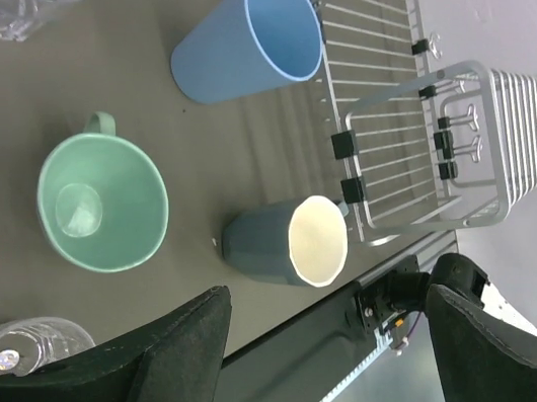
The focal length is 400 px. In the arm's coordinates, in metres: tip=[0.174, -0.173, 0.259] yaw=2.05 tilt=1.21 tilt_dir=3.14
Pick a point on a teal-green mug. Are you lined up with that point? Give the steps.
Teal-green mug: pixel (102, 203)
Spot straight below the gripper: (83, 290)
Error right in the picture ~ 0.006 m
Error up in the picture ~ 0.071 m
Picture right, in the arm's axes = (cos(yaw), sin(yaw)) = (cos(2.05), sin(2.05)) = (-0.461, 0.887)
Picture up, in the arm's axes = (-sin(yaw), cos(yaw)) = (-0.887, -0.461)
Move = error right * picture right + error up * picture up = 0.006 * (-0.461, 0.887) + 0.071 * (-0.887, -0.461) = (-0.066, -0.027) m
Goal = tip + move = (0.174, -0.173) + (-0.066, -0.027) = (0.108, -0.200) m
Distance to move = sqrt((-0.066)**2 + (-0.027)**2) = 0.071 m
Lined up (within 0.02 m)? 0.071 >= 0.02, so no
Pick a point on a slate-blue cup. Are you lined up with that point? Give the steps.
Slate-blue cup: pixel (253, 46)
Spot straight below the gripper: (83, 290)
Error right in the picture ~ 0.060 m
Error up in the picture ~ 0.181 m
Picture right, in the arm's axes = (cos(yaw), sin(yaw)) = (cos(2.05), sin(2.05)) = (-0.461, 0.887)
Picture up, in the arm's axes = (-sin(yaw), cos(yaw)) = (-0.887, -0.461)
Move = error right * picture right + error up * picture up = 0.060 * (-0.461, 0.887) + 0.181 * (-0.887, -0.461) = (-0.188, -0.030) m
Goal = tip + move = (0.174, -0.173) + (-0.188, -0.030) = (-0.014, -0.203) m
Distance to move = sqrt((-0.188)**2 + (-0.030)**2) = 0.190 m
Lined up (within 0.02 m)? 0.190 >= 0.02, so no
